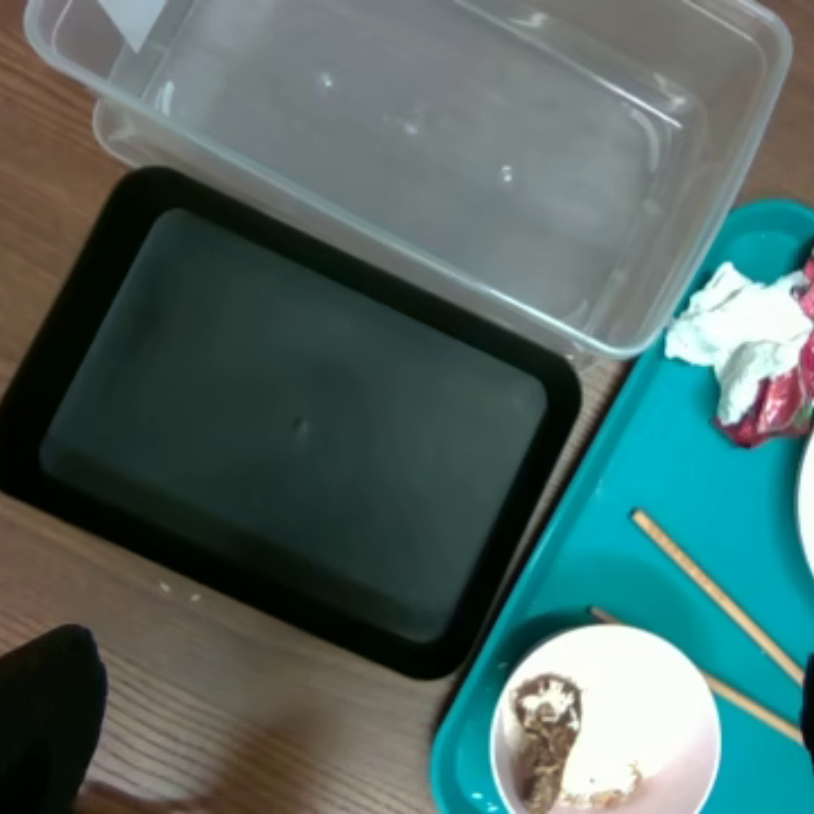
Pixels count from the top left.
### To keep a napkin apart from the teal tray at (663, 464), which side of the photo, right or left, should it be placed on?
left

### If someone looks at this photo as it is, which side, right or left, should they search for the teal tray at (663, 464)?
right

